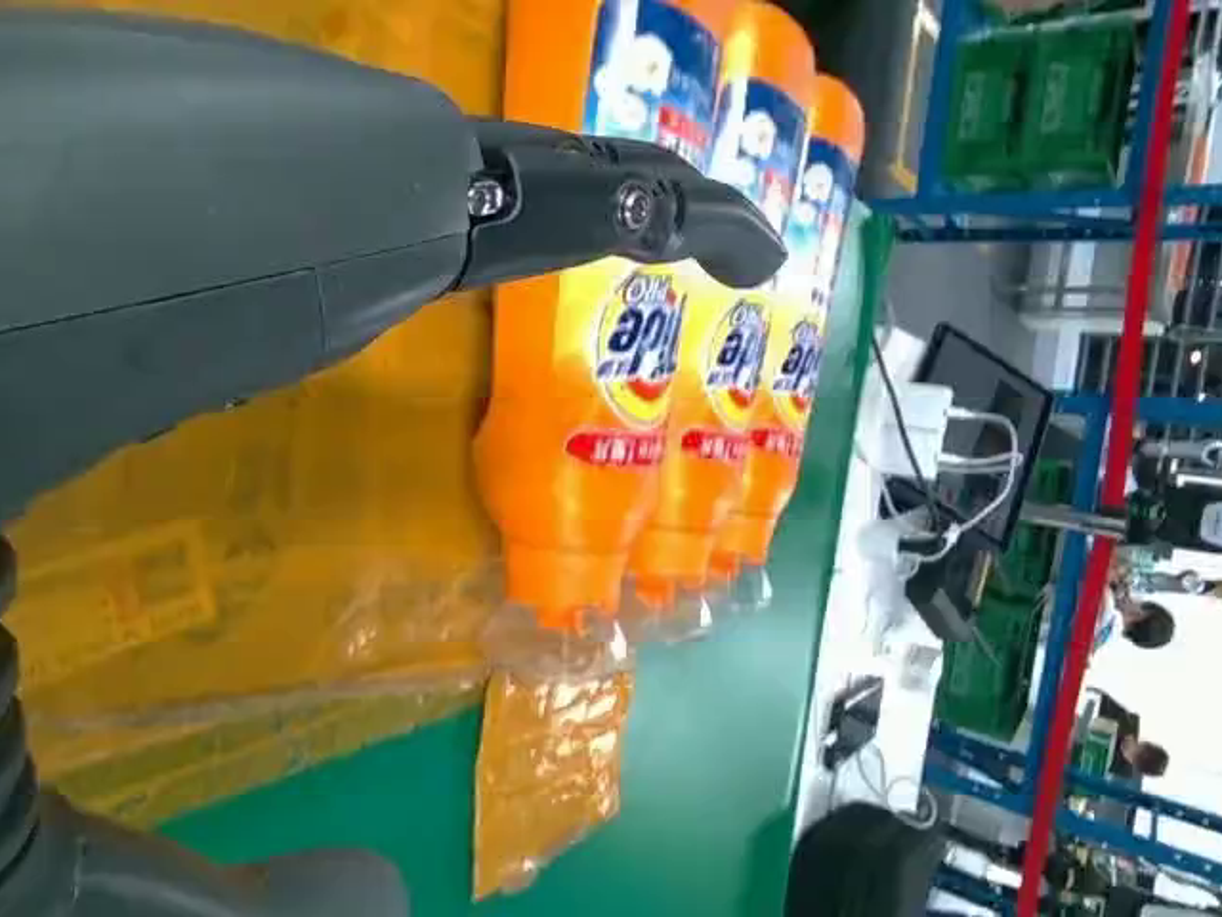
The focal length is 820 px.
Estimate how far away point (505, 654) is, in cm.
35.0
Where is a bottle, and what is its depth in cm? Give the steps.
Location: (814, 228)
Endpoints: (736, 608), (846, 87)
Size in pixels = sqrt((846 - 736)**2 + (608 - 87)**2) = 532 px
True size ~ 26.3 cm
Depth = focal length * true size / size in pixels = 820 * 26.3 / 532 = 40.5 cm
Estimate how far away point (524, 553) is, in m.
0.32
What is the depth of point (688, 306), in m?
0.32
